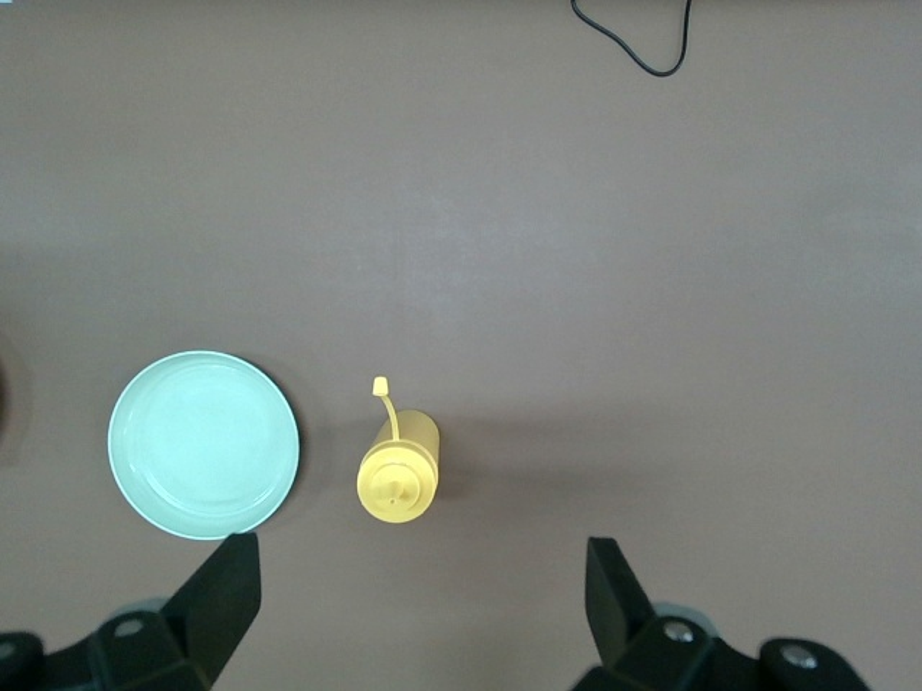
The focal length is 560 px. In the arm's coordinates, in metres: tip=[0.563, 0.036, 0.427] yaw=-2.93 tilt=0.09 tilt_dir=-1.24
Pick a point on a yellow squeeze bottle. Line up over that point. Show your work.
Yellow squeeze bottle: at (398, 471)
Spot straight below the gripper: (455, 392)
Error right in the image ≈ -0.041 m
Error up in the image ≈ -0.041 m
Image right, in the arm's axes = (cos(yaw), sin(yaw)) = (cos(-2.93), sin(-2.93)) = (-0.978, -0.210)
Image up, in the arm's axes = (-sin(yaw), cos(yaw)) = (0.210, -0.978)
Move = error right × image right + error up × image up = -0.041 × (-0.978, -0.210) + (-0.041) × (0.210, -0.978) = (0.031, 0.049) m
Goal = tip + move = (0.563, 0.036) + (0.031, 0.049) = (0.594, 0.085) m
Distance to move = √(0.031² + 0.049²) = 0.058 m
Lined up already (within 0.02 m)? 0.058 ≥ 0.02, so no
